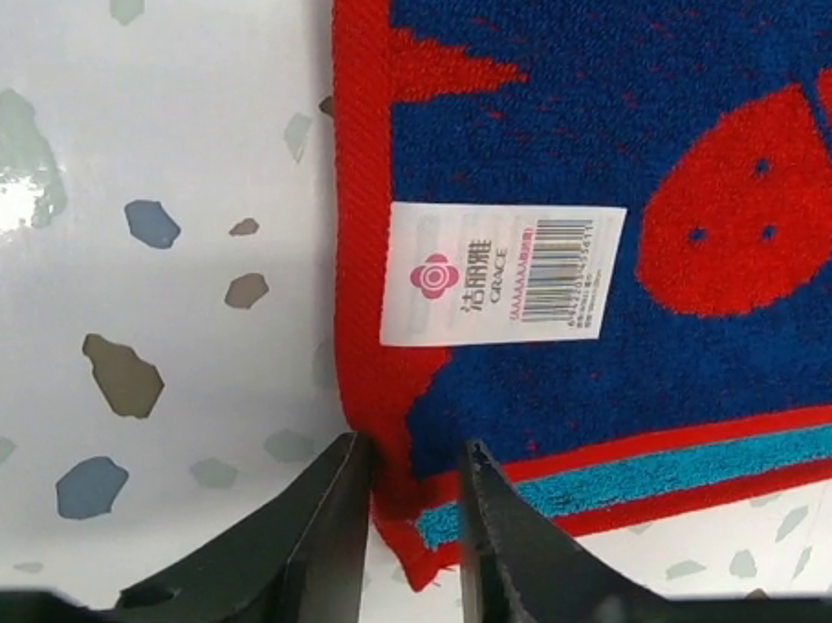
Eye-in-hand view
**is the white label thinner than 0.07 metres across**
yes

